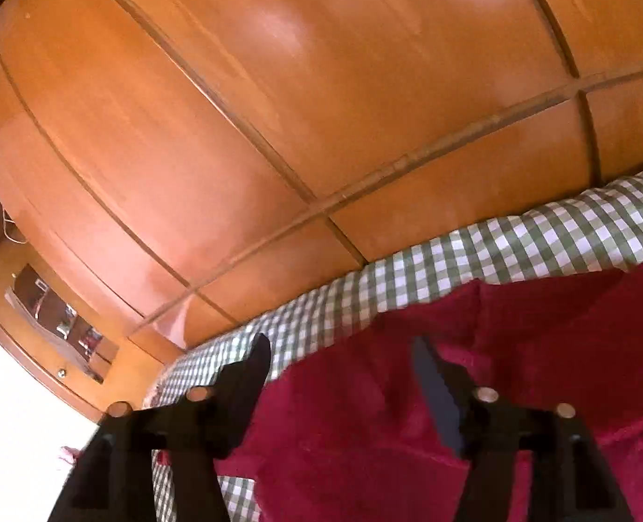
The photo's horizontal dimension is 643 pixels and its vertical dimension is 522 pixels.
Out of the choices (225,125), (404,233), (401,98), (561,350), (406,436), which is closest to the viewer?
(561,350)

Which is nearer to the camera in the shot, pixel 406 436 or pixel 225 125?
pixel 406 436

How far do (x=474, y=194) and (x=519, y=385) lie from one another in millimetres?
226

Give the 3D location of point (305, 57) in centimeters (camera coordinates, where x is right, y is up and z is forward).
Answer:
(-2.0, 20.8, 23.9)

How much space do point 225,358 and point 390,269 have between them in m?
0.383

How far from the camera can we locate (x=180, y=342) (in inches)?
31.93

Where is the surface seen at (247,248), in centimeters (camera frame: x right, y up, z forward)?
(-12.4, 2.0, 46.7)

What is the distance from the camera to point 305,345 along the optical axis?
1.317ft

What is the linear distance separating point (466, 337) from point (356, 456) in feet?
0.511

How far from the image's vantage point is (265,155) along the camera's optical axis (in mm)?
336

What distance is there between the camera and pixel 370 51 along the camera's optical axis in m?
0.221

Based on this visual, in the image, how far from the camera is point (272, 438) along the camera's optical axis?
308 millimetres

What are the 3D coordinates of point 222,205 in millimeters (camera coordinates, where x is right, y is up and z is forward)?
(-151, 84, 412)

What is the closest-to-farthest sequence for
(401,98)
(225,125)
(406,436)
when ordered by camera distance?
(406,436), (401,98), (225,125)

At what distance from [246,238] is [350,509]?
1.313ft

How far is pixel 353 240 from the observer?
15.83 inches

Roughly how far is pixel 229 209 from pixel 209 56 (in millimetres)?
229

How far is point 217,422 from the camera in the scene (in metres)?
0.066

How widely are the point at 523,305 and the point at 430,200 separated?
170 mm

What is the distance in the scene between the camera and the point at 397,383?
0.835 ft

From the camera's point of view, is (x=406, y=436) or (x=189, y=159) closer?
(x=406, y=436)

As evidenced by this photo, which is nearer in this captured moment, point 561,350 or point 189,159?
point 561,350

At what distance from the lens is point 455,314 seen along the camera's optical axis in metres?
0.267
